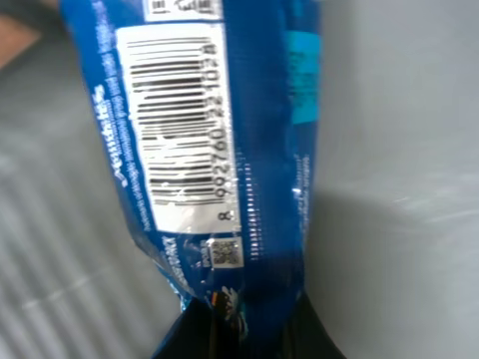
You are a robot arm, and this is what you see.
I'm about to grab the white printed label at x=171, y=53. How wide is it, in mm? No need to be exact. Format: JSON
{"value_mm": 20}

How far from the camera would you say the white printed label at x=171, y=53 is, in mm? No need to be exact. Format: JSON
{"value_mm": 61}

